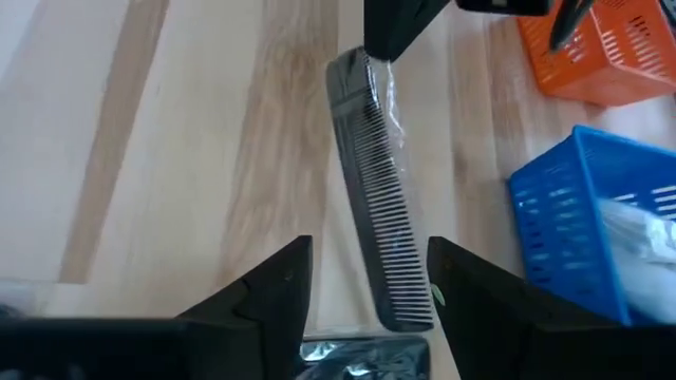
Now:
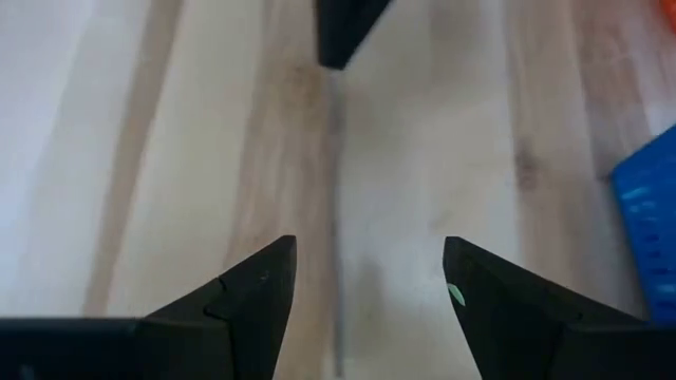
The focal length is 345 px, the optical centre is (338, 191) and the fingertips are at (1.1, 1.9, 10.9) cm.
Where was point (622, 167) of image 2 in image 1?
[516, 175]
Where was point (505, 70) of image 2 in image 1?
[448, 94]
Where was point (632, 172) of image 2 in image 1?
[523, 179]
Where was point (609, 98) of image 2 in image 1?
[506, 127]
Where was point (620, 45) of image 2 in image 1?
[511, 90]
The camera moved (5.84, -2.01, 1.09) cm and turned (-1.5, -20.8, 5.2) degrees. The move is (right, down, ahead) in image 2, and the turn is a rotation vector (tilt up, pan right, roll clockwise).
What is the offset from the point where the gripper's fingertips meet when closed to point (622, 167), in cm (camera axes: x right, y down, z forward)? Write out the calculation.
Same point in image 1: (516, 175)
Lens distortion: small
With the camera's turn undone = (516, 175) rotated by (1.5, 20.8, -5.2) degrees = (719, 131)
Parallax in x = 719 − 622 = 97 px
Pixels from centre = 719 − 338 = 381 px
Depth = (focal length × move right − pixels from centre × move ahead) / parallax = (345 × 5.84 − 381 × 1.09) / 97 = (2014.8 − 415.29) / 97 = 1599.51 / 97 = 16.5 cm
Right of the camera ≈ 13.8 cm
Down from the camera ≈ -1.2 cm
From the fingertips = (right, down, depth) − fingertips = (13.8, -1.2, 16.5) − (1.1, 1.9, 10.9) = (12.7, -3.1, 5.6) cm
Between the fingers? no
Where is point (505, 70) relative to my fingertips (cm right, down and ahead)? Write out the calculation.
Same point in image 1: (448, 94)
Lens distortion: small
With the camera's turn undone = (448, 94) rotated by (1.5, 20.8, -5.2) degrees = (601, 44)
Parallax in x = 601 − 505 = 96 px
Pixels from centre = 601 − 338 = 263 px
Depth = (focal length × move right − pixels from centre × move ahead) / parallax = (345 × 5.84 − 263 × 1.09) / 96 = (2014.8 − 286.67) / 96 = 1728.13 / 96 = 18.0 cm
Right of the camera = (x − centre x) × depth / focal length = (505 − 338) × 18.0 / 345 = 8.7 cm
Down from the camera = (y − centre y) × depth / focal length = (70 − 191) × 18.0 / 345 = -6.3 cm
From the fingertips = (right, down, depth) − fingertips = (8.7, -6.3, 18.0) − (1.1, 1.9, 10.9) = (7.6, -8.2, 7.1) cm
Between the fingers? no
